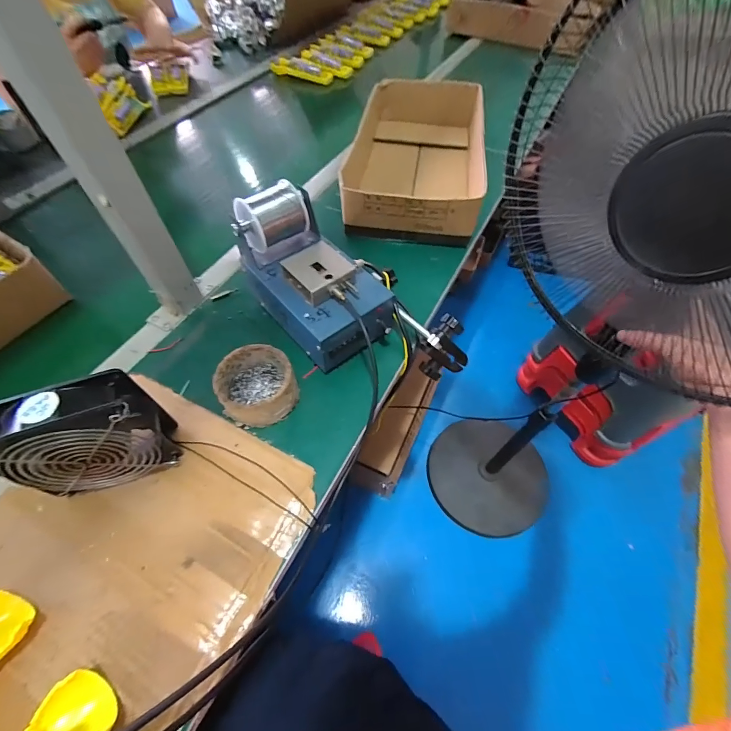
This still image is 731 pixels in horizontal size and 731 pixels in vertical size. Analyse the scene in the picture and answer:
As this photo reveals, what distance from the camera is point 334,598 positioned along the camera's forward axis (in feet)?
2.966

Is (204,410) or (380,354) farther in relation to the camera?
(380,354)

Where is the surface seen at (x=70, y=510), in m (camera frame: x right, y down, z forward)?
(-0.288, 0.142, 0.350)

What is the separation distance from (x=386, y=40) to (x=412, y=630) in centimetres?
169.6

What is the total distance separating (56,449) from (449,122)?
0.883 meters

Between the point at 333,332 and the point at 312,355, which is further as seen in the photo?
the point at 312,355

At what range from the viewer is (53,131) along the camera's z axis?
312 millimetres

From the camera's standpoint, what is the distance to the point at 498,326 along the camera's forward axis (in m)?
1.384

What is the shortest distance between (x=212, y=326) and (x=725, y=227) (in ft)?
1.743

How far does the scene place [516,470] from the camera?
3.565ft

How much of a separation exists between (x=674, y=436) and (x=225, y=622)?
1.091m

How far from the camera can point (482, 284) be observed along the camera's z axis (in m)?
1.437

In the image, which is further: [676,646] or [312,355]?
[676,646]

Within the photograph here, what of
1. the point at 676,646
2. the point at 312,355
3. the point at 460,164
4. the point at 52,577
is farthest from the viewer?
the point at 676,646

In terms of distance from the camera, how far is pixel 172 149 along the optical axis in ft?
3.496

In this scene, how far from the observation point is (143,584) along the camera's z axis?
318mm

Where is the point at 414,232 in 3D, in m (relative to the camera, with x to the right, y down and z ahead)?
(0.078, -0.211, 0.576)

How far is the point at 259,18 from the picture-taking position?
105.9cm

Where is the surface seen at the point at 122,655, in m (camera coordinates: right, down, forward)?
(-0.200, 0.239, 0.293)

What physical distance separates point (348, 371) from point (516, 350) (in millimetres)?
1066

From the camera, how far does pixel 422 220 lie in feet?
1.819

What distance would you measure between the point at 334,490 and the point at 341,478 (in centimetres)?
1.5

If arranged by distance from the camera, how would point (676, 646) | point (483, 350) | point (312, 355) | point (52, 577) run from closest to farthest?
1. point (52, 577)
2. point (312, 355)
3. point (676, 646)
4. point (483, 350)
